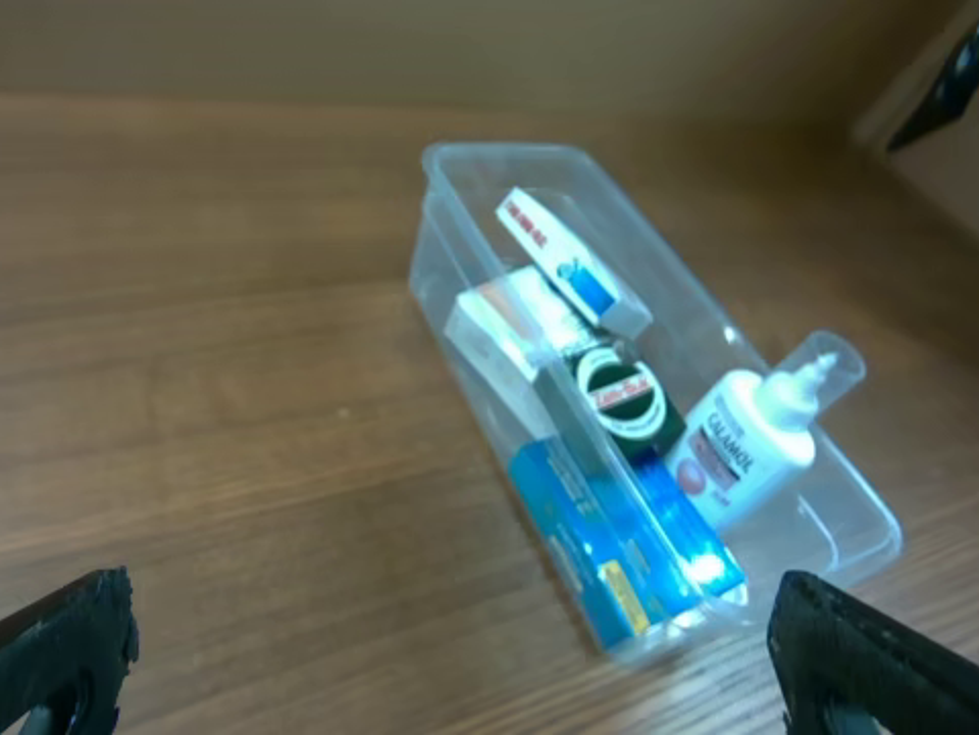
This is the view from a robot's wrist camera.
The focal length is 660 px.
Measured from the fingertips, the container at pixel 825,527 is 31.5 centimeters away.
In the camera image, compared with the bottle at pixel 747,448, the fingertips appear lower.
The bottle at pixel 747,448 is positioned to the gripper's right.
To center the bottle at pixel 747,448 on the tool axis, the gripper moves 14.9 centimeters right and 11.2 centimeters down.
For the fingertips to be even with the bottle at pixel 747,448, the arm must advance 21.4 centimeters.
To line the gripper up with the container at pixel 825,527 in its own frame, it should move 19.2 centimeters right and 15.1 centimeters down.
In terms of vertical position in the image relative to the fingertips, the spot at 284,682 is further down.
